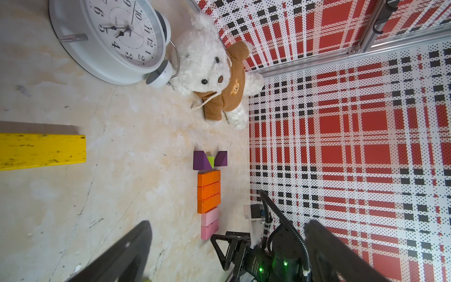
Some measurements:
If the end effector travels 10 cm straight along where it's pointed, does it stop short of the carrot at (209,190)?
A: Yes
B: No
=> A
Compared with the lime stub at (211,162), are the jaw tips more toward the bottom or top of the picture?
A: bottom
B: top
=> A
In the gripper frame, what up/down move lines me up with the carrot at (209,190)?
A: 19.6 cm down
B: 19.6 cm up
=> A
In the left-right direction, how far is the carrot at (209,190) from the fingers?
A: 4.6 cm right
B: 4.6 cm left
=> B
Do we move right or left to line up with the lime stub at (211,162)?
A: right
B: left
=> B
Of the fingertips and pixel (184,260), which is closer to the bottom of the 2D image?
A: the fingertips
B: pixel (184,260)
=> B
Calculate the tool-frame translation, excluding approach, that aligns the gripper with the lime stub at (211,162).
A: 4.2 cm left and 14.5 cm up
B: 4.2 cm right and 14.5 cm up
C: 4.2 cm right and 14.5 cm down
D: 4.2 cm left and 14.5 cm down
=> D
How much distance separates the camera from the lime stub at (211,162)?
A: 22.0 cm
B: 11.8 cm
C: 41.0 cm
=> C
